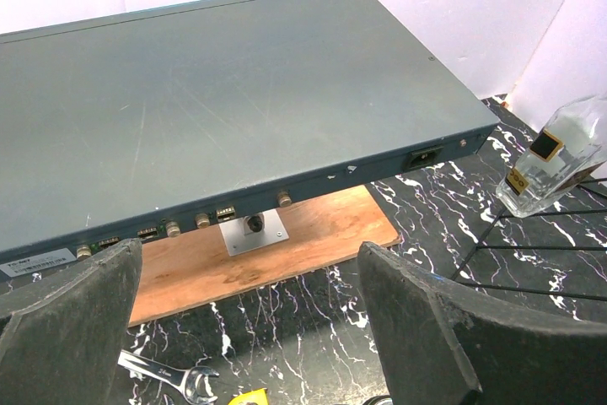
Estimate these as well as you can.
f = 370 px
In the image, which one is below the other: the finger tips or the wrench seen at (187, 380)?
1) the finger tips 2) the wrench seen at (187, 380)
2
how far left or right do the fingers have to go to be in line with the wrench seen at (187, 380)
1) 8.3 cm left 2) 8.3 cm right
1
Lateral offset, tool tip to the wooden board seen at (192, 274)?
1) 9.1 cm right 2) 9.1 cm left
2
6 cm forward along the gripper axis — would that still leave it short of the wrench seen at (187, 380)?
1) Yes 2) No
2
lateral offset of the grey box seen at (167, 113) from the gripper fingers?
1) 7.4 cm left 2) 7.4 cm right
1
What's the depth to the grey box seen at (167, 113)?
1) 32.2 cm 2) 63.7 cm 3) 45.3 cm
1
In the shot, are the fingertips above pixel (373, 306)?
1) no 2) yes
2
